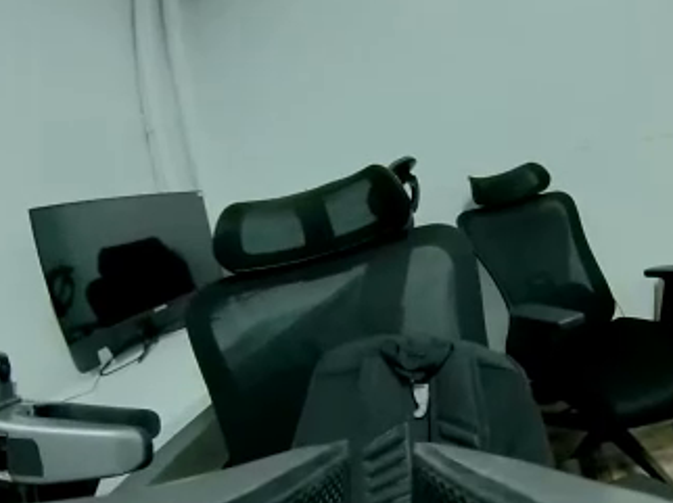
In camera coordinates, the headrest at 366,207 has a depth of 61.3 cm.
